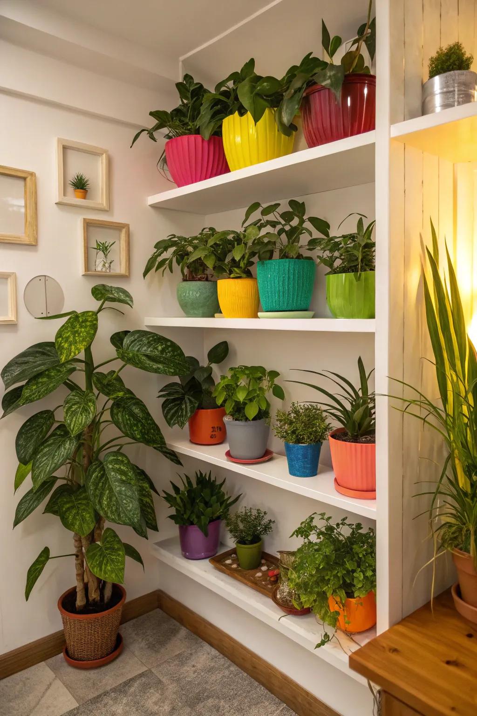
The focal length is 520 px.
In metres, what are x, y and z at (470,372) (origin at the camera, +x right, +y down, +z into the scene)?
(0.55, 0.03, 1.23)

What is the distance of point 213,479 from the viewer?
2184 mm

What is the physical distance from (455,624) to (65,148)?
6.28 ft

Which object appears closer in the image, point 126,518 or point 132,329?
point 126,518

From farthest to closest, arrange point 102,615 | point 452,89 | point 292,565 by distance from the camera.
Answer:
1. point 102,615
2. point 292,565
3. point 452,89

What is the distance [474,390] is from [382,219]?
453 millimetres

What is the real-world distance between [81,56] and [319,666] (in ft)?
7.22

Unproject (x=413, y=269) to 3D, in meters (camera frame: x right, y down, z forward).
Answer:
(0.43, -0.22, 1.28)

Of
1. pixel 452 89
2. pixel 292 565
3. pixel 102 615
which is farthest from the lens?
pixel 102 615

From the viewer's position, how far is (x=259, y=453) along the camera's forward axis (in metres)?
1.75

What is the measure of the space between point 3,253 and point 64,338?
442 mm

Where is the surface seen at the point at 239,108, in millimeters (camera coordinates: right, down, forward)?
(2, -766, 1592)

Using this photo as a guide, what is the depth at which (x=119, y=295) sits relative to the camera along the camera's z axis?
171 centimetres

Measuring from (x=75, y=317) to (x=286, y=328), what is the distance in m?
0.66

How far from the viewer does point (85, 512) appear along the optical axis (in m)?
1.68

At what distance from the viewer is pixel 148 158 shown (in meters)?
2.10

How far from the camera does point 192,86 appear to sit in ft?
6.01

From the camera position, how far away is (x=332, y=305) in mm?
1384

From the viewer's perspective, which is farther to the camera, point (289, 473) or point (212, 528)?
point (212, 528)

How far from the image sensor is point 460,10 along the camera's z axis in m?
1.39

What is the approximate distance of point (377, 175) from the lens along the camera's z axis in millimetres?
1207

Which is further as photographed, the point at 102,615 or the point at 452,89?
the point at 102,615

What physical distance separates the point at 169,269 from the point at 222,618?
1372 mm
